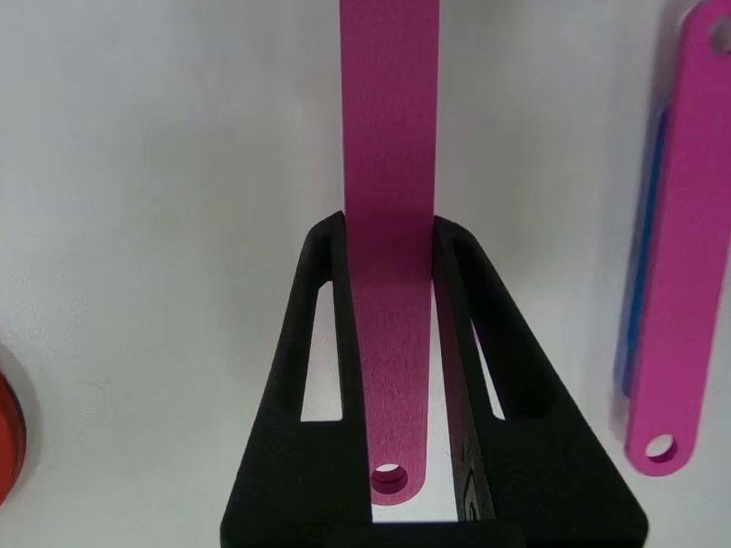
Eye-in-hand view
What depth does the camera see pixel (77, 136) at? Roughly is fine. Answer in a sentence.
That's 6 inches.
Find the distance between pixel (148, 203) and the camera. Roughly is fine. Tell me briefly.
Somewhere near 6 inches.
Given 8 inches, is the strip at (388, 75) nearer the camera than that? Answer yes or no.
yes
